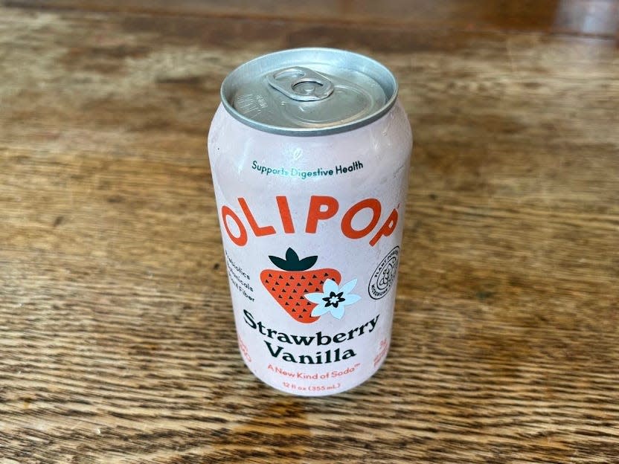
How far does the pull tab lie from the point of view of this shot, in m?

About 0.283 metres.

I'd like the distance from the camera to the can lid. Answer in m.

About 0.278 metres.

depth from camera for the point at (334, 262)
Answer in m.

About 0.281 metres.

